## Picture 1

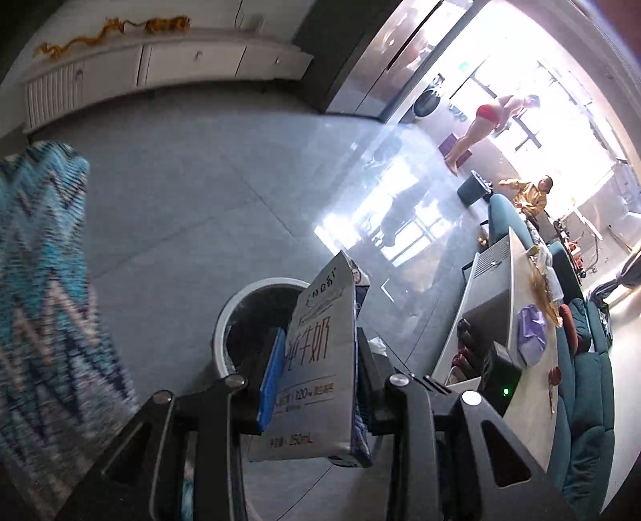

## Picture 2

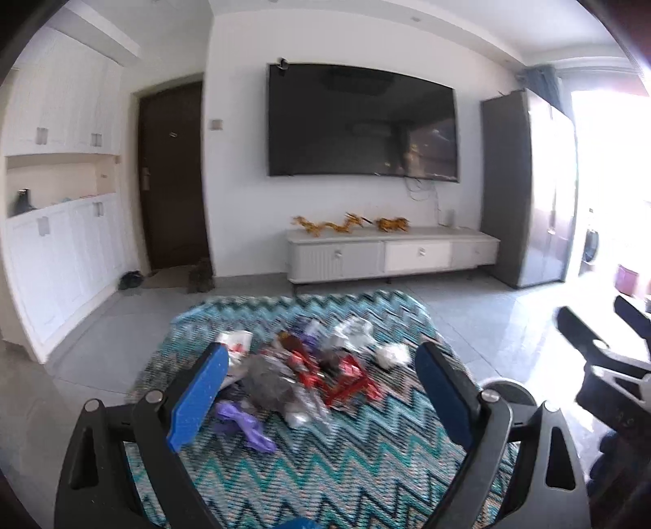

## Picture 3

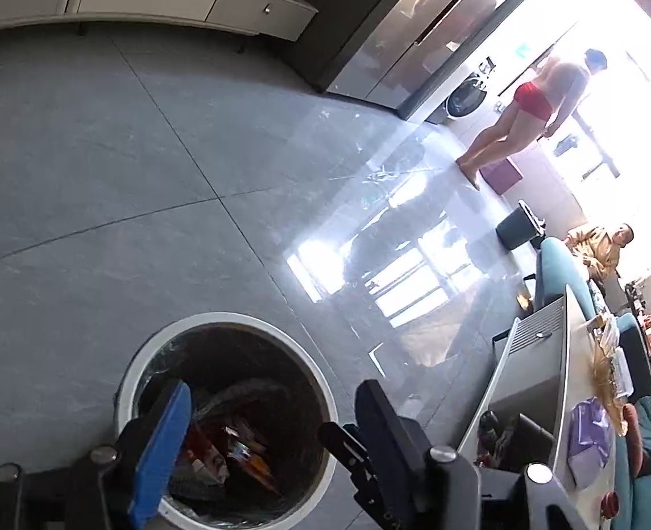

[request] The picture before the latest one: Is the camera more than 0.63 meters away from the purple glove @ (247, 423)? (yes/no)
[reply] no
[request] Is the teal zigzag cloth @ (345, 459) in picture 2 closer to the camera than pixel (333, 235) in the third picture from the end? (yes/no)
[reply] yes
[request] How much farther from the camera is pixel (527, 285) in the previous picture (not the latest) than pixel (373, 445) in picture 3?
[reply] 1.60 meters
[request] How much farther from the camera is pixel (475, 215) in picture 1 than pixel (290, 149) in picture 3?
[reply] 0.98 meters
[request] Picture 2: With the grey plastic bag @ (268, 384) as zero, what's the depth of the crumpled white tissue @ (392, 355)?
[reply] 0.09 meters
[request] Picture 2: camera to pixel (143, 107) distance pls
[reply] 1.72 meters
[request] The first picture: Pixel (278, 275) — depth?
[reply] 0.75 meters
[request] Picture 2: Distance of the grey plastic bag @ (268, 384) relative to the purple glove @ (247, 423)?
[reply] 0.06 meters
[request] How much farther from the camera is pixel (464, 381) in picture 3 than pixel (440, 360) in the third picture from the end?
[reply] 0.40 meters
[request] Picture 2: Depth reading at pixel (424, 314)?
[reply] 0.57 meters
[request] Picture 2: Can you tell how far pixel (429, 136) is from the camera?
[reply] 1.68 meters
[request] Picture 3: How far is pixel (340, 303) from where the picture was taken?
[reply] 0.91 meters
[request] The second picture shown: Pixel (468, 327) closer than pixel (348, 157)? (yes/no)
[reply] yes
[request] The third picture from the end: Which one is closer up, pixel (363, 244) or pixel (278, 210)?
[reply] pixel (278, 210)
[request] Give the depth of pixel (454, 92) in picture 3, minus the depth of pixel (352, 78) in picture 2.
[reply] 1.20 meters
